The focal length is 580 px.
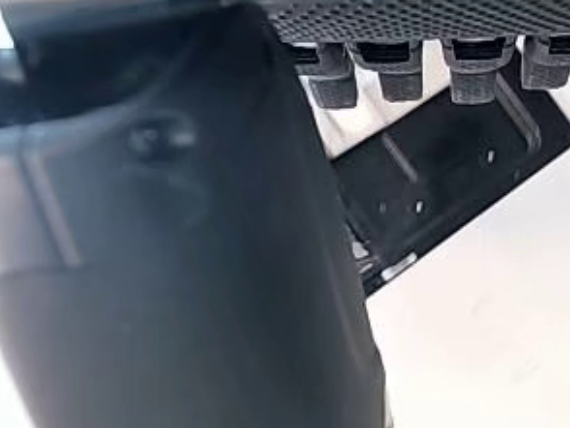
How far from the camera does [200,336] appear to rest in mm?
54

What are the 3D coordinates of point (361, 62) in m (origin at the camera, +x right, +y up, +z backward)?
(0.015, 0.030, -0.115)

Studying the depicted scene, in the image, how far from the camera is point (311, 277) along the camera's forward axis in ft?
0.201

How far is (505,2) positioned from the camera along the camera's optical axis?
0.233ft

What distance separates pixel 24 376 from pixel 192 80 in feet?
0.094

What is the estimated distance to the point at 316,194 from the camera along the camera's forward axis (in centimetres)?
6.4

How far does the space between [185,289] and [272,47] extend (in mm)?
25

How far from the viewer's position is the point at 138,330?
53 mm

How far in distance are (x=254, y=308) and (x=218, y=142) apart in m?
0.016

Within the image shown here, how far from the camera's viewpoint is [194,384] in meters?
0.055

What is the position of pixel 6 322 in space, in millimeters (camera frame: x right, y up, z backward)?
(-22, -9, -54)

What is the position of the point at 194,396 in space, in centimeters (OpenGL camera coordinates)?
(-0.8, -1.6, -5.6)

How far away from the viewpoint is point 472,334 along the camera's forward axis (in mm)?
899

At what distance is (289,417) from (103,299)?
2.1 cm

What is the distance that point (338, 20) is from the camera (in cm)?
8.1

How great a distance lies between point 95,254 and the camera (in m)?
0.051
